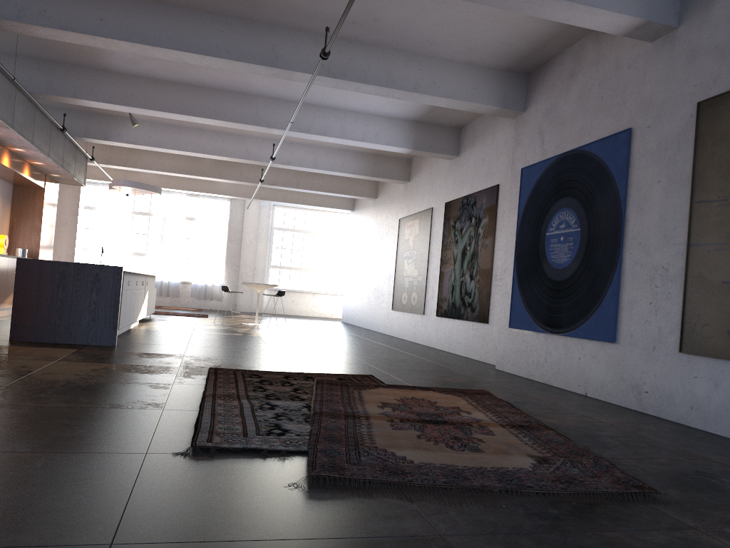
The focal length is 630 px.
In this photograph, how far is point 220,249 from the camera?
21121mm

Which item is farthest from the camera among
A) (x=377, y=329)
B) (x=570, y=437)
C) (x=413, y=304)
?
(x=377, y=329)

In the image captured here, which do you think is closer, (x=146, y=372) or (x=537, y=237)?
(x=146, y=372)

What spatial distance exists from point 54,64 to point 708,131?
9.03 meters

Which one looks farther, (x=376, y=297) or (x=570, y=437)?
(x=376, y=297)

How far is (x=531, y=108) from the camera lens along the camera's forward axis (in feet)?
27.1

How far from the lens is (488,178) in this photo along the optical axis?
9942 millimetres

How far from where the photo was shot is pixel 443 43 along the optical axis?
25.1ft

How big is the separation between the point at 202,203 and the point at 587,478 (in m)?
19.6

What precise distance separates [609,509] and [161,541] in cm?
183

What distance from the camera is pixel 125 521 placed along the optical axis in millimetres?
2165

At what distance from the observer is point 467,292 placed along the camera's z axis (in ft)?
34.0

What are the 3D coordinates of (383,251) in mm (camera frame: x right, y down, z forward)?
(-200, -902, 15700)

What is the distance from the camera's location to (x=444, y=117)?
1068 cm

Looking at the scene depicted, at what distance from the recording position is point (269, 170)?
1607 centimetres

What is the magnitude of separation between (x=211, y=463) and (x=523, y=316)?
563 centimetres

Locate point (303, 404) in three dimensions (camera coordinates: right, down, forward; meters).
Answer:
(-0.63, 0.83, 4.48)

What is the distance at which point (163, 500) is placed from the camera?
7.87ft

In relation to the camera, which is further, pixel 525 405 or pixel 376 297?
pixel 376 297

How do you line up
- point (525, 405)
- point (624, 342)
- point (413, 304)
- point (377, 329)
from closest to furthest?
point (525, 405), point (624, 342), point (413, 304), point (377, 329)

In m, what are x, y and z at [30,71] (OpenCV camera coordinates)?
(-5.38, -3.21, 9.39)

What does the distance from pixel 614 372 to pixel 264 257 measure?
55.3 ft

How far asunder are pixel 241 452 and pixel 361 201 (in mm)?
15772
